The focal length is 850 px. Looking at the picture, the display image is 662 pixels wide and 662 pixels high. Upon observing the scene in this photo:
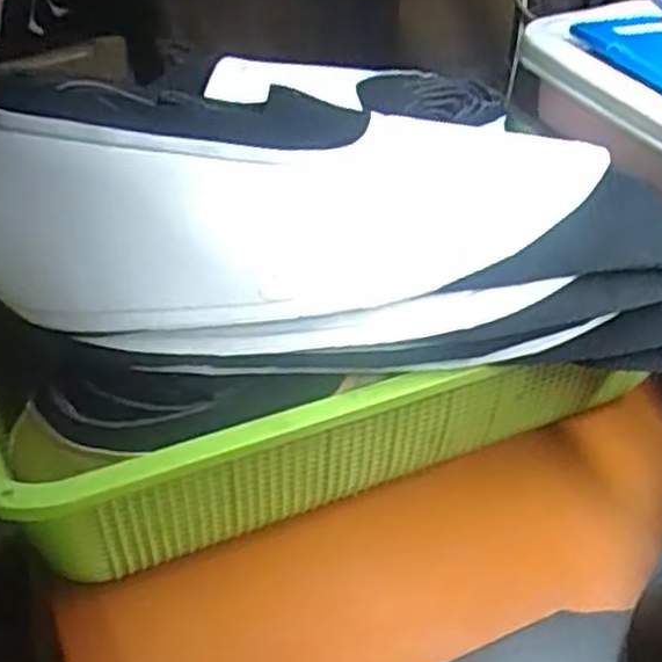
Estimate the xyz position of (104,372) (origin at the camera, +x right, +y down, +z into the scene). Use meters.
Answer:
(-0.099, 0.018, 0.377)

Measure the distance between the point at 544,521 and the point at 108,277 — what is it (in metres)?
0.252

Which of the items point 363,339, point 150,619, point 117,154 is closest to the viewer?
point 117,154

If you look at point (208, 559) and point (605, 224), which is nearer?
point (605, 224)

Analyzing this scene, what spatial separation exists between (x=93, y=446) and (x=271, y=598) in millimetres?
116

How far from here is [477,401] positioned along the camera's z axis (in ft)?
1.375

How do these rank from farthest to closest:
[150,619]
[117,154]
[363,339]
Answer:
[150,619] → [363,339] → [117,154]

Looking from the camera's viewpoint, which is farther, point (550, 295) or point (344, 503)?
point (344, 503)

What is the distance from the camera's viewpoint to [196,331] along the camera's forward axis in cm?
35.2

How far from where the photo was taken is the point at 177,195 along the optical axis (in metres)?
0.341

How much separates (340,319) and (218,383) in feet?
0.216

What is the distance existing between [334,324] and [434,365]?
0.173 feet

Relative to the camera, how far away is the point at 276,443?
1.214ft

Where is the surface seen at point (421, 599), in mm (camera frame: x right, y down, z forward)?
(44, 130, 408)

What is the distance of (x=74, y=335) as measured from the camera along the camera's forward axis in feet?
1.187

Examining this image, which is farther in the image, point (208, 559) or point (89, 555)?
point (208, 559)

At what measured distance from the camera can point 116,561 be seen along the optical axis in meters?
0.400

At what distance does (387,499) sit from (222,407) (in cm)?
12.9

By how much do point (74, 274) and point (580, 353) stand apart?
223 millimetres

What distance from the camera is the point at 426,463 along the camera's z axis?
1.475ft

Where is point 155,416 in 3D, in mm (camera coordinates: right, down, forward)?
(-75, 37, 367)

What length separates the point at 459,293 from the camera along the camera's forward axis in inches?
14.20

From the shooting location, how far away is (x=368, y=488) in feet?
1.494
